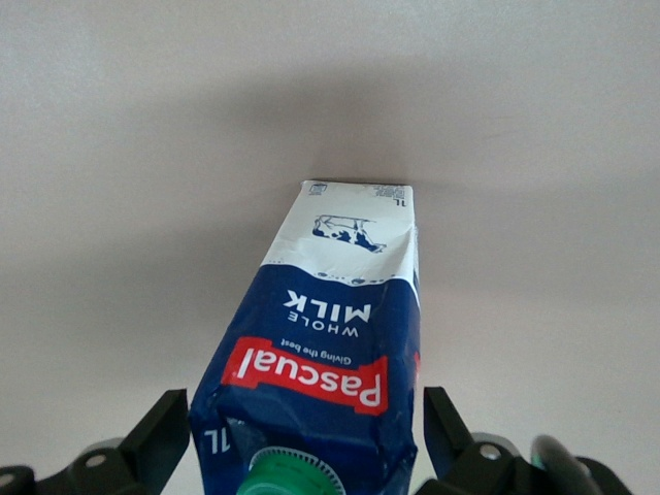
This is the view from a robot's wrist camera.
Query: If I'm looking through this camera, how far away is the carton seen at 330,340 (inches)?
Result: I'd estimate 5.8 inches.
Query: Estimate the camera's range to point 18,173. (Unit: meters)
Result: Looks like 0.300 meters.
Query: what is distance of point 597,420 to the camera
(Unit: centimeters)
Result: The camera is 34.4 centimeters from point 597,420.
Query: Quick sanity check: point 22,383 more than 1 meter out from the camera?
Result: Nope.
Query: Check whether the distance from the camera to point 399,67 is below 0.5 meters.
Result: Yep.
